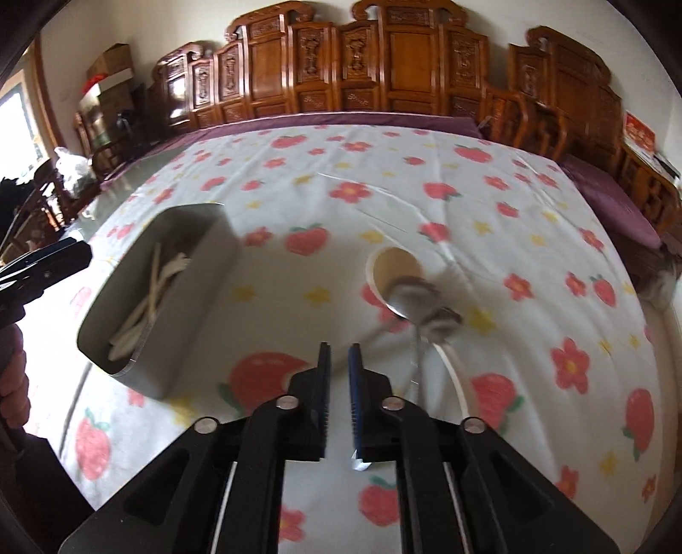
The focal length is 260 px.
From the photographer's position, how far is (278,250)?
277mm

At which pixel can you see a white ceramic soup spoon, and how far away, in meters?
[394, 266], 0.220 meters

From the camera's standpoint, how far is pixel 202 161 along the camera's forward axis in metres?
0.505

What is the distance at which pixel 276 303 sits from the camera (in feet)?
0.768

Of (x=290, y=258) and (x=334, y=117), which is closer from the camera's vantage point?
(x=290, y=258)

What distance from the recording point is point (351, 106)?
1.008 metres

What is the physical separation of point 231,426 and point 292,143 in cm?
54.3

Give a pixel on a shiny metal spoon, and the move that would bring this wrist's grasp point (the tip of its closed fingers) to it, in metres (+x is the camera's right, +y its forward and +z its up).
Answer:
[409, 298], offset (0.054, 0.074, 0.028)

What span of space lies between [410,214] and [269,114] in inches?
48.72

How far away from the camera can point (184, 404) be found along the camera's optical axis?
6.94 inches

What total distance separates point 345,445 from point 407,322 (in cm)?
10.9

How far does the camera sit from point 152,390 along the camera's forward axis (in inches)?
6.57

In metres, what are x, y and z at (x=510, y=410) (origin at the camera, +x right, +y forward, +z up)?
(0.129, 0.152, -0.093)

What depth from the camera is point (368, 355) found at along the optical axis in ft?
0.642

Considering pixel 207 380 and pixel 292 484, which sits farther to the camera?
pixel 207 380

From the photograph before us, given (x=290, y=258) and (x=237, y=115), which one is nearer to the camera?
(x=290, y=258)

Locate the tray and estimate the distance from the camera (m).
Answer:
(192, 307), 0.211 m

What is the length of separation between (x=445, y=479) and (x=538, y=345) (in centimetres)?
20.1

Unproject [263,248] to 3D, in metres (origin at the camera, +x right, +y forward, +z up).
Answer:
(-0.085, 0.283, 0.043)

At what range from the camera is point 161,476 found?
4.3 centimetres
